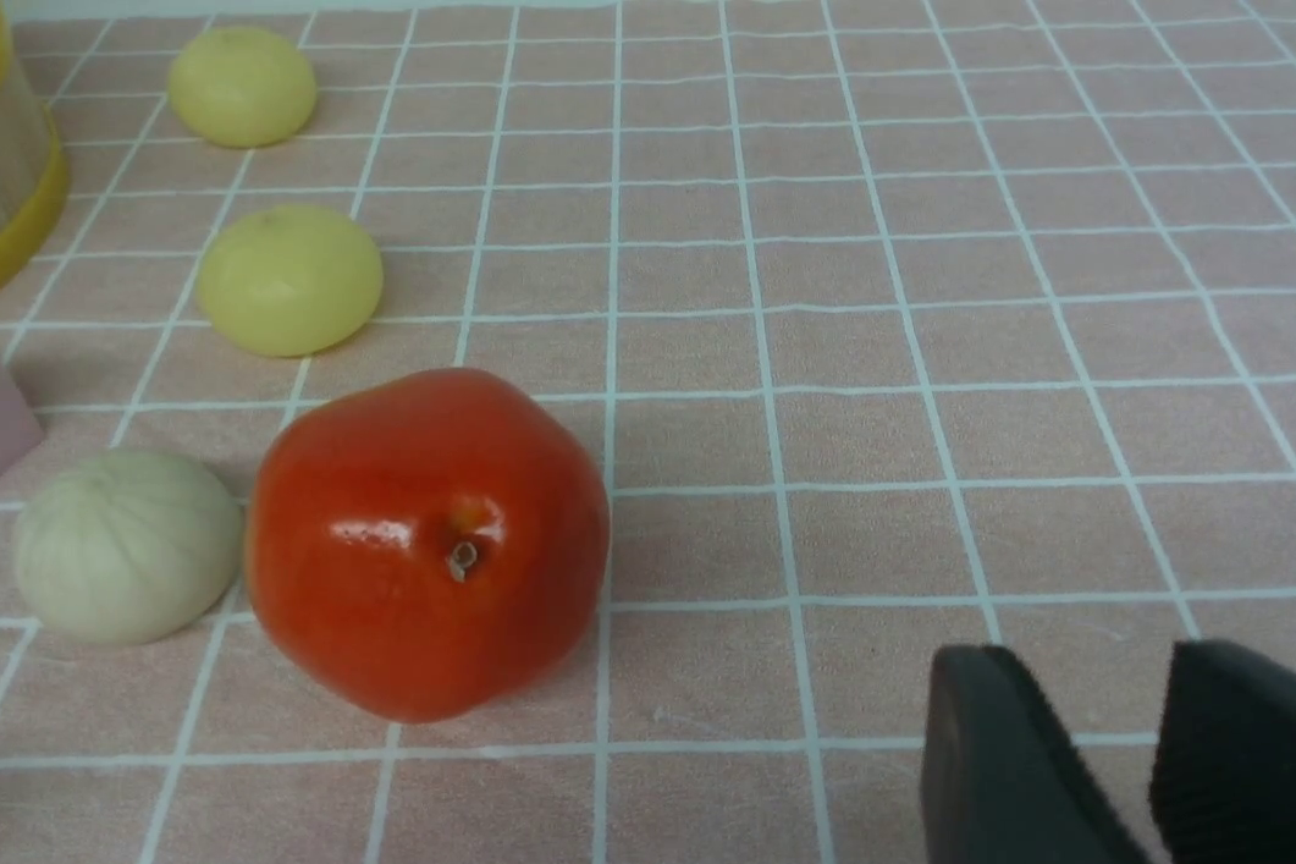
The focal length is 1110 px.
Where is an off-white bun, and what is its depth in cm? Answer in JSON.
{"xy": [128, 545], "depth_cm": 26.5}
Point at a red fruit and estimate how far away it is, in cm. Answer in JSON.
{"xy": [428, 543], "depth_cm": 21.3}
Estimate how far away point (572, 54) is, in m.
0.507
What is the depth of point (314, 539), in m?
0.216
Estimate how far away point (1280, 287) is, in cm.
37.8
